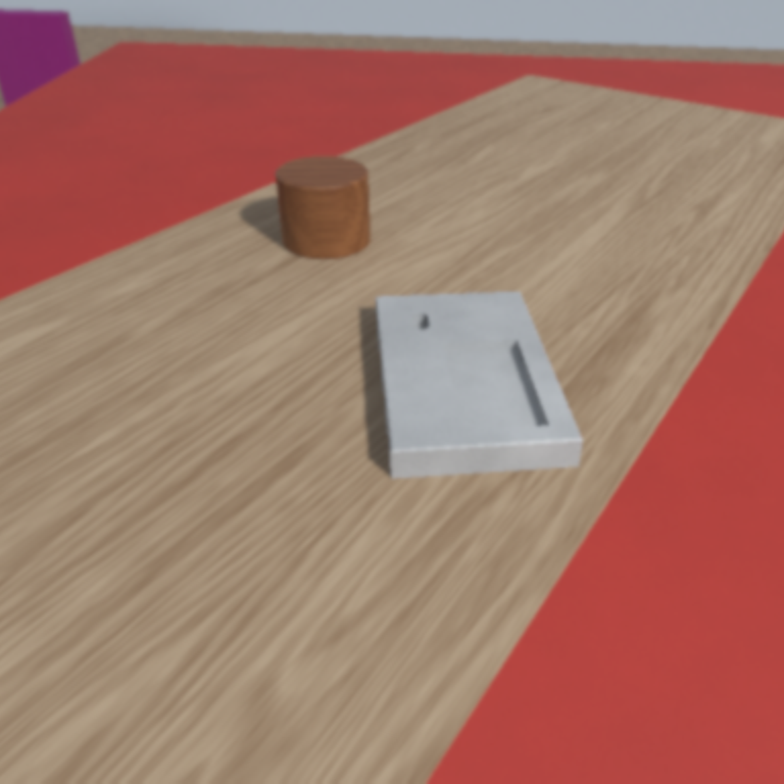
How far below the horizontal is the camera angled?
about 35°
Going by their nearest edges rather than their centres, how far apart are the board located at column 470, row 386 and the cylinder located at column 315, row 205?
about 5.7 cm
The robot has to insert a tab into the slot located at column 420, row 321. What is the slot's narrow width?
about 0.6 cm
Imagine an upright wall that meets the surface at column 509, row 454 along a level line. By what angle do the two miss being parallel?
about 2°
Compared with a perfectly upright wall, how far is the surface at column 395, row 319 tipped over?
about 90°
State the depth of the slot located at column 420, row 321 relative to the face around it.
about 0.5 cm
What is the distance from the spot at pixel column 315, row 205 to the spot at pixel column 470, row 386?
about 12.6 cm
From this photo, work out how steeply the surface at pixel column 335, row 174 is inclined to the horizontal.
about 1°
